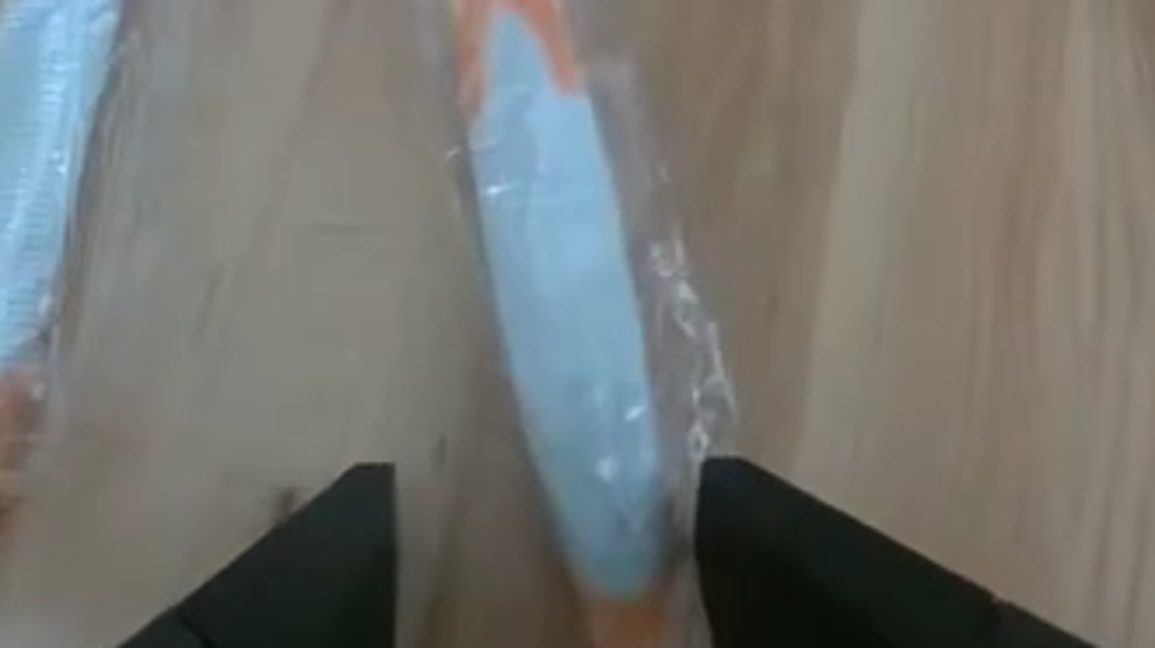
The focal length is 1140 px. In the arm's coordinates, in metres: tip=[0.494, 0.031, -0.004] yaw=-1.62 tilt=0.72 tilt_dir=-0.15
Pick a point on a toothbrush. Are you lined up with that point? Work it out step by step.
Toothbrush: at (8, 225)
Spot straight below the gripper: (553, 497)
Error right in the image ≈ -0.056 m
Error up in the image ≈ 0.027 m
Image right, in the arm's axes = (cos(yaw), sin(yaw)) = (cos(-1.62), sin(-1.62)) = (-0.049, -0.999)
Image up, in the arm's axes = (-sin(yaw), cos(yaw)) = (0.999, -0.049)
Move = error right · image right + error up · image up = -0.056 · (-0.049, -0.999) + 0.027 · (0.999, -0.049) = (0.030, 0.055) m
Goal = tip + move = (0.494, 0.031) + (0.030, 0.055) = (0.524, 0.086) m
Distance to move = √(0.030² + 0.055²) = 0.063 m
Lined up (within 0.02 m)? 0.063 ≥ 0.02, so no
